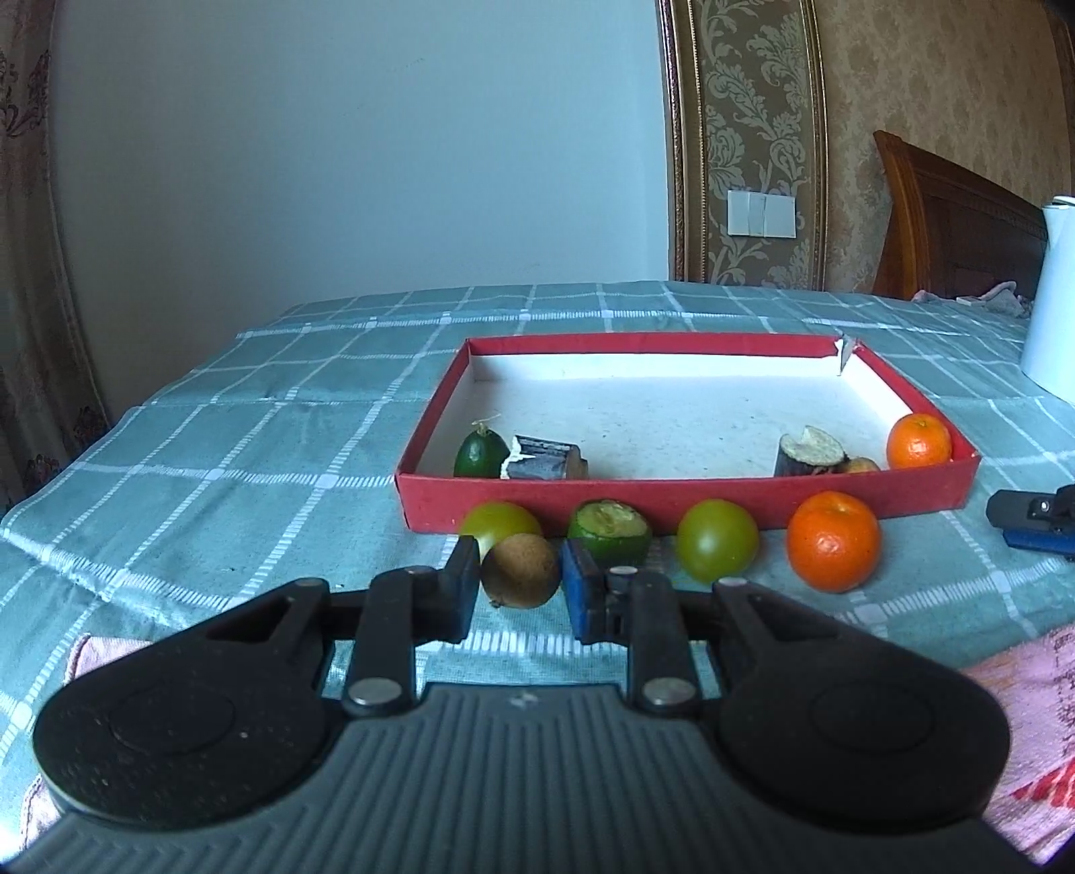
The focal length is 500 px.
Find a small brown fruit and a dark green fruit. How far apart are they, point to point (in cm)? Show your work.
Small brown fruit: at (521, 569), depth ≈ 13.4 cm
Dark green fruit: at (483, 450), depth ≈ 22.8 cm
Gap in the image plane ≈ 3.3 cm
Depth gap = 22.8 − 13.4 = 9.4 cm
Straight-line distance = √(gap in the image plane² + depth gap²) = √(3.3² + 9.4²) = 10.0 cm
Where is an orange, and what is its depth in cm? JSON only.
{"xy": [834, 535], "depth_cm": 16.3}
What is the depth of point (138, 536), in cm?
22.1
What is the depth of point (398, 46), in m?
0.666
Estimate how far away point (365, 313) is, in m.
0.615
